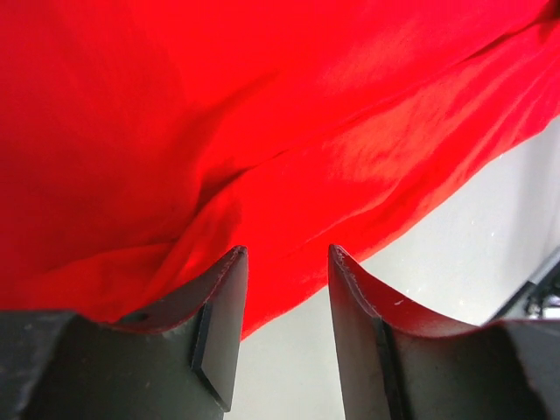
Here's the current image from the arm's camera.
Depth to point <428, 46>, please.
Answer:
0.200 metres
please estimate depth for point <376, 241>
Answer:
0.231 metres
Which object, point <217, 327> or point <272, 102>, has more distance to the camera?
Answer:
Point <272, 102>
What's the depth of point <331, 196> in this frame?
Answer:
0.201 metres
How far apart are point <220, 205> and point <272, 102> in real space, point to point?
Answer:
0.052 metres
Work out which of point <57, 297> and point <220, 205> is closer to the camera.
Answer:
Point <57, 297>
